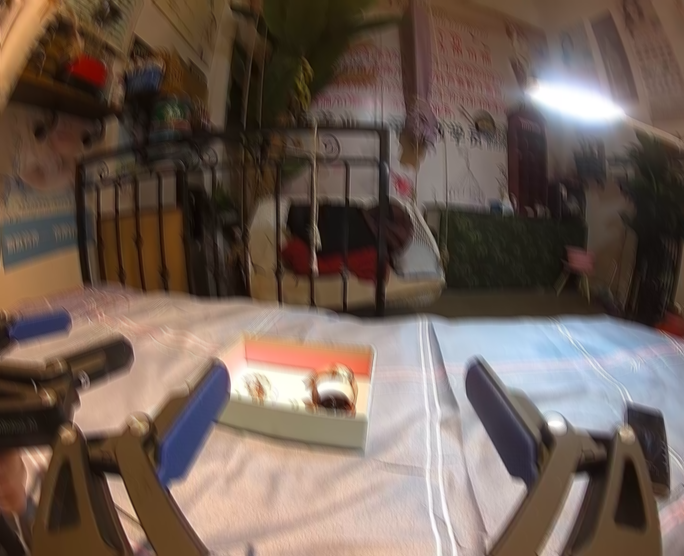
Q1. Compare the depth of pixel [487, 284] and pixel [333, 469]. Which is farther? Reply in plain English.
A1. Pixel [487, 284], it's more distant.

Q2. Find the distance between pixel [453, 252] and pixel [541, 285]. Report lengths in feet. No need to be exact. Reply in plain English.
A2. roughly 4 feet

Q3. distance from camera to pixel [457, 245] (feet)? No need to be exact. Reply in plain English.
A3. About 8 feet from the camera.

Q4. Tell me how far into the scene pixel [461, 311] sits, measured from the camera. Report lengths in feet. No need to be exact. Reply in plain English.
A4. 6 feet.

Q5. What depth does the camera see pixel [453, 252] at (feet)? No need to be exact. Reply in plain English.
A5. About 8 feet from the camera.

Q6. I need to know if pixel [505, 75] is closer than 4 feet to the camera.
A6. no

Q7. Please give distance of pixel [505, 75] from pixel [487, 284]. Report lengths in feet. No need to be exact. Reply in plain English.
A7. Best guess: 8 feet.

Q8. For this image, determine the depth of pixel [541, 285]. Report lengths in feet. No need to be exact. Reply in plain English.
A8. Pixel [541, 285] sits about 8 feet away.

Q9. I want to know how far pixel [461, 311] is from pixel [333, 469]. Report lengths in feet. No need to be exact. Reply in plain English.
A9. The distance is about 6 feet.

